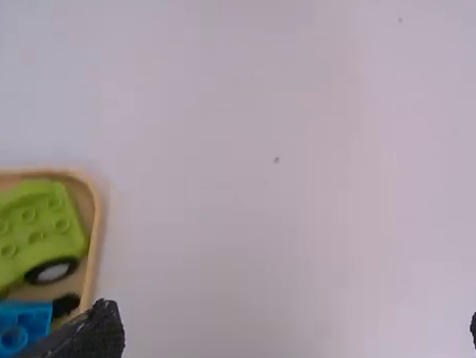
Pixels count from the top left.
**Could a small rightward step, from the camera's view, help line the gripper up with the lime green build @ 43,225?**
no

**Which border of the image, left or right, is farther from the blue block @ 10,334?**
right

**If the gripper was sweeping rightward in the camera view to line up with the blue block @ 10,334 and stopped now, which describes its error, overshot or stopped short?**
overshot

